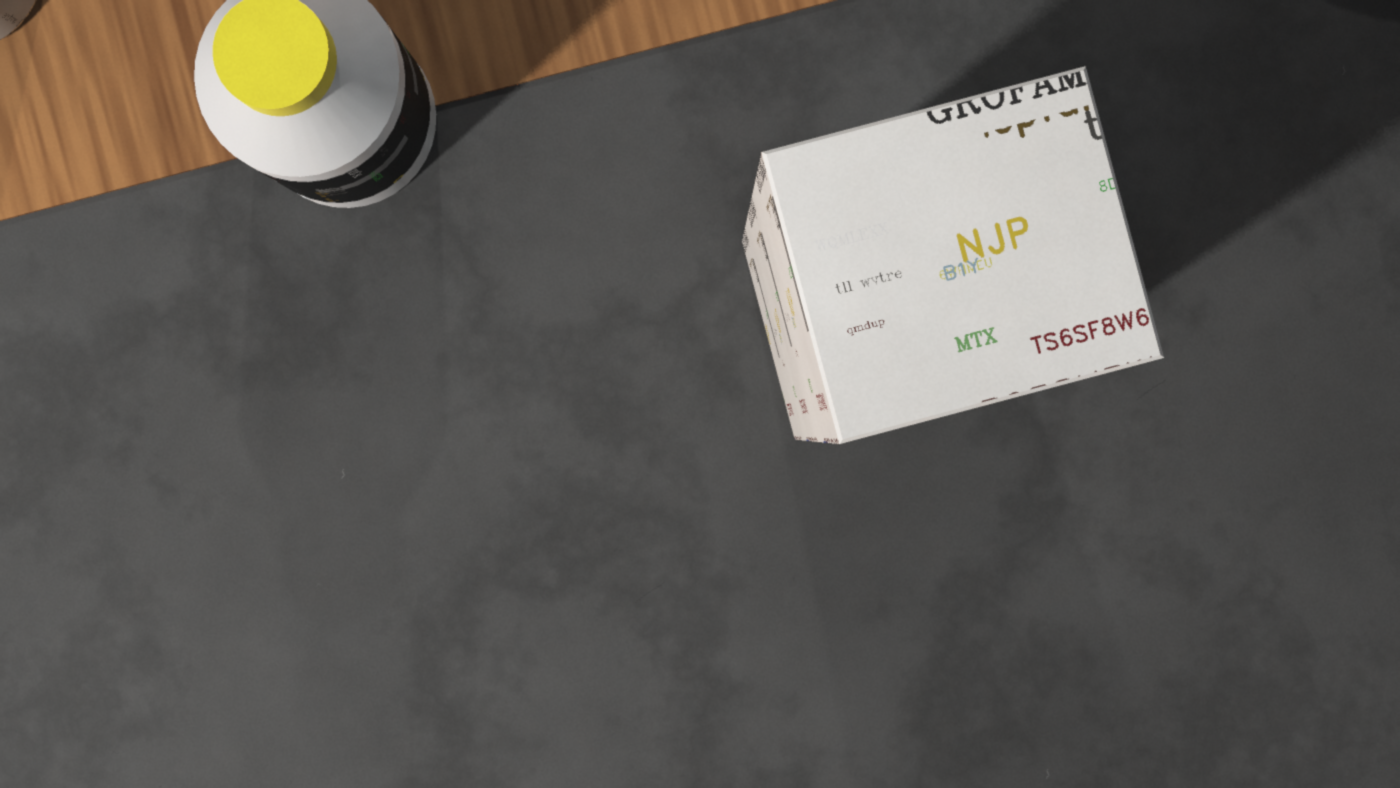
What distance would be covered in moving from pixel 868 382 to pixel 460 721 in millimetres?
261

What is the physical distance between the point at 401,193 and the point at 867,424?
26.0cm

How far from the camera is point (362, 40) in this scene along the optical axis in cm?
56.8

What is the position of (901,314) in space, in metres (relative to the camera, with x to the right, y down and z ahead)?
(0.043, -0.017, 0.447)

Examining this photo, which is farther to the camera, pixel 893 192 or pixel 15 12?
pixel 15 12

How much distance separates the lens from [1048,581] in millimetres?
659

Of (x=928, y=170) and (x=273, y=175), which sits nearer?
(x=928, y=170)

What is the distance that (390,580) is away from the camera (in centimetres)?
65.9

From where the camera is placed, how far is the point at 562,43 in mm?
660

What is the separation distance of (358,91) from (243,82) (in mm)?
35

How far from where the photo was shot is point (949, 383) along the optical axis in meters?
0.446

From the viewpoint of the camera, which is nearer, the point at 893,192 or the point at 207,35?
the point at 893,192

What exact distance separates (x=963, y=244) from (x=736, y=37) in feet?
0.768

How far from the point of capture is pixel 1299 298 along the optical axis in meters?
0.661

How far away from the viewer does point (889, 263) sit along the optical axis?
447mm

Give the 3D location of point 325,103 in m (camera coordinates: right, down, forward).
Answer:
(-0.100, -0.077, 0.560)

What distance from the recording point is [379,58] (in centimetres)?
57.2

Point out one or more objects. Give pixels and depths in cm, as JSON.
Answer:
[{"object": "box", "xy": [945, 261], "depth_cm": 44.7}]
